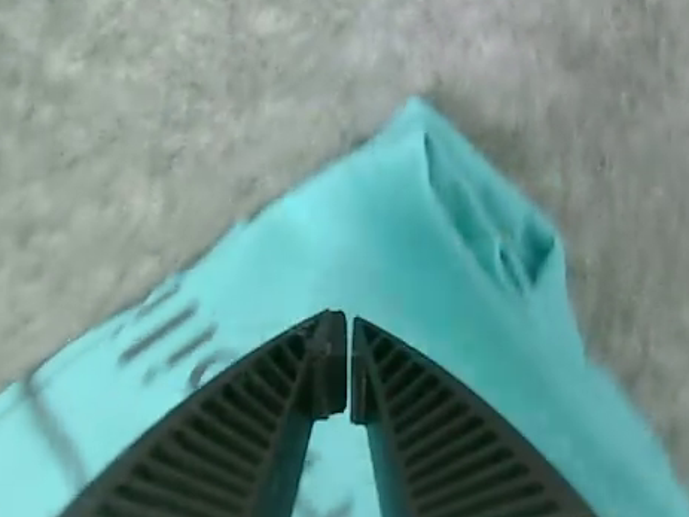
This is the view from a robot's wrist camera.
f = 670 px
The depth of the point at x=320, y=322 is 5 inches.
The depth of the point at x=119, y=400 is 6 inches.
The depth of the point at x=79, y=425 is 6 inches.
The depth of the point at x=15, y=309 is 6 inches.
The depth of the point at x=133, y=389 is 6 inches.
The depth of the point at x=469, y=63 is 6 inches.
